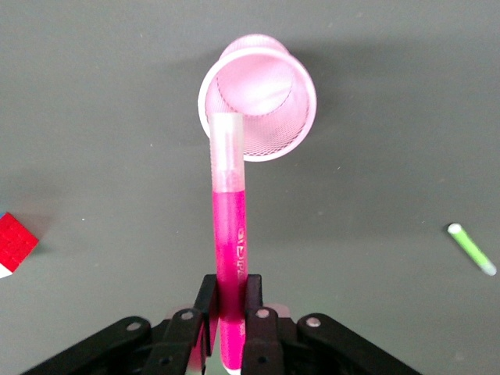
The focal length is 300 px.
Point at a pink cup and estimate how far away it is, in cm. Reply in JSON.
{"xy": [258, 81], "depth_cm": 31.0}
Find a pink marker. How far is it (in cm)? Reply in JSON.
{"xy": [226, 125], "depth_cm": 12.7}
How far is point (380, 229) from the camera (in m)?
0.43
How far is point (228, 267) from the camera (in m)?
0.14
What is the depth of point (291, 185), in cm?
38.8
